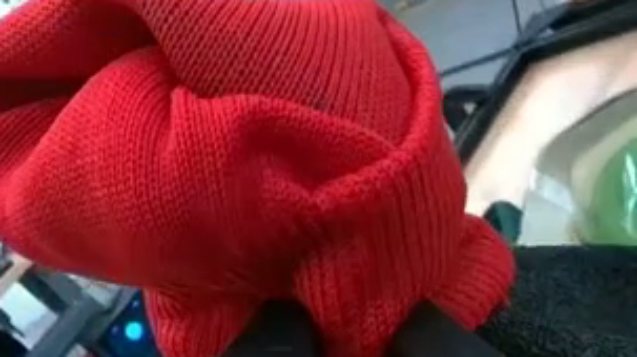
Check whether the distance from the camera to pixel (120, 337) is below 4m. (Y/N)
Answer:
Y
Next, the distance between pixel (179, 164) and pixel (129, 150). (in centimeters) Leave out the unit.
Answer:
0.7
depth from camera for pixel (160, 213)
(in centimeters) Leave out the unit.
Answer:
8.3
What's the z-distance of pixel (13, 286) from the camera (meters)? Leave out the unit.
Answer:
2.893
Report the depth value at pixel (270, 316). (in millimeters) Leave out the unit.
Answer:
88
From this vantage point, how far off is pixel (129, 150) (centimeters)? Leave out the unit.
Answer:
8.4
